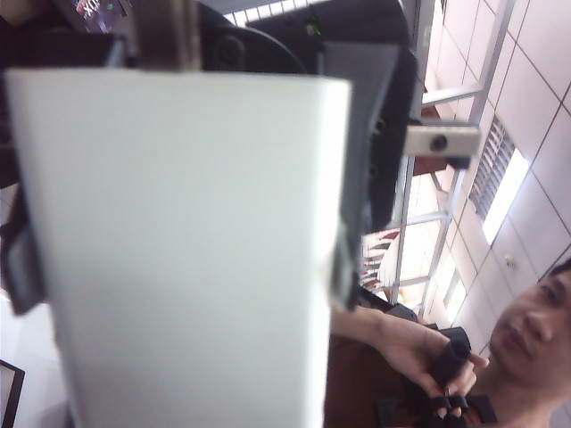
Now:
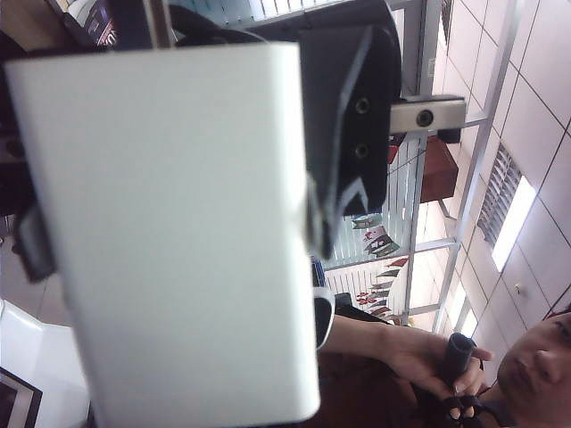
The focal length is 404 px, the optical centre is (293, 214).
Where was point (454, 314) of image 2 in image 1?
[444, 285]
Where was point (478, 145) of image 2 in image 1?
[472, 119]
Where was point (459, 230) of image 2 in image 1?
[451, 203]
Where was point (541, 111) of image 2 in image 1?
[537, 82]
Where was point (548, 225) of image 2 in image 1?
[540, 197]
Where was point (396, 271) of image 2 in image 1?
[388, 244]
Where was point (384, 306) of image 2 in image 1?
[375, 278]
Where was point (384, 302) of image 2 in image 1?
[375, 274]
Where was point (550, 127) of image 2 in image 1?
[545, 99]
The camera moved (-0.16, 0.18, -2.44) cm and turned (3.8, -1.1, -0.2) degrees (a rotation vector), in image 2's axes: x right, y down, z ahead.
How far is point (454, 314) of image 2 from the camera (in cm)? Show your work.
Same point in image 1: (444, 285)
Lens distortion: small
With the camera's turn undone = (444, 285) rotated by (-3.8, 1.1, 0.2) degrees = (455, 314)
Disparity in x = 455 - 454 = 1 px, too small to triangulate
Estimated depth ~ 375.3 cm
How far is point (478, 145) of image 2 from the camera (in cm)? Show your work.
Same point in image 1: (472, 119)
Lens distortion: small
With the camera's turn undone = (472, 119) rotated by (-3.8, 1.1, 0.2) degrees = (479, 147)
Disparity in y = 147 - 145 = 2 px, too small to triangulate
Estimated depth ~ 236.6 cm
